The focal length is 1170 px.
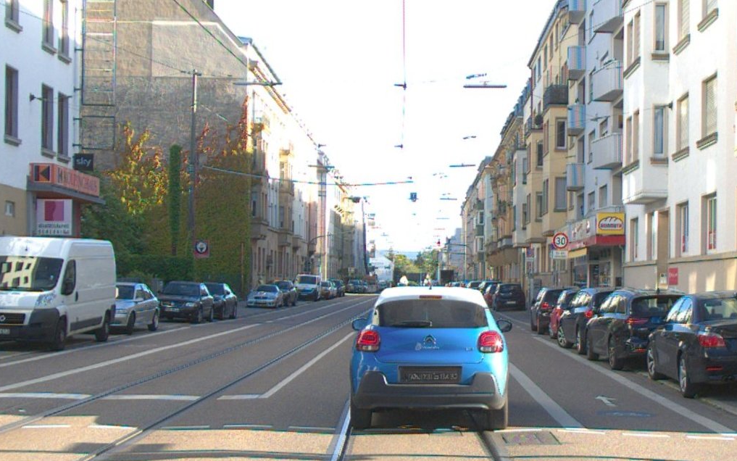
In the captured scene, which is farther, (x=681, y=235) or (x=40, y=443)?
(x=681, y=235)

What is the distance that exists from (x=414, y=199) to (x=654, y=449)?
4832 centimetres

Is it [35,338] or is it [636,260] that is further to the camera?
[636,260]

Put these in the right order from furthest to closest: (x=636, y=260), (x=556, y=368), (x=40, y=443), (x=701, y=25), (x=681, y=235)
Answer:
(x=636, y=260) → (x=681, y=235) → (x=701, y=25) → (x=556, y=368) → (x=40, y=443)

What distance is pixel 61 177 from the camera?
3775cm

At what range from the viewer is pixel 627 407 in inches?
588

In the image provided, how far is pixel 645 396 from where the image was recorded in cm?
1655

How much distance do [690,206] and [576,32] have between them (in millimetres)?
28931

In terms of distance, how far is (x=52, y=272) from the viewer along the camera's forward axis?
2808 cm

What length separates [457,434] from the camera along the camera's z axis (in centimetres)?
1183

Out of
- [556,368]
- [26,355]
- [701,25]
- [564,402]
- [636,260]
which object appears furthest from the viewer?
[636,260]

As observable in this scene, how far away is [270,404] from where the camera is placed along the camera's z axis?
48.3ft

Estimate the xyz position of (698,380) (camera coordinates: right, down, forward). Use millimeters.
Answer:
(4788, 2078, 16583)

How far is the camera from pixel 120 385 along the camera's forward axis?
58.4 feet

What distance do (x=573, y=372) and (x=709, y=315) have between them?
15.1 ft

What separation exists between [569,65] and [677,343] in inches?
1669

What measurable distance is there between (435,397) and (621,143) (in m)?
35.8

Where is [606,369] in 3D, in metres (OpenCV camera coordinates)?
(4.47, 2.48, 21.66)

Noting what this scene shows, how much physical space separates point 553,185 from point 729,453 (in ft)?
176

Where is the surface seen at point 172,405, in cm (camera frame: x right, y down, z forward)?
(-245, 210, 1494)

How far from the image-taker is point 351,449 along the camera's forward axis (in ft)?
36.7

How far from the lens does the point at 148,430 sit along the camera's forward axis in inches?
491

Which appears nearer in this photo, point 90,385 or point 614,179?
point 90,385
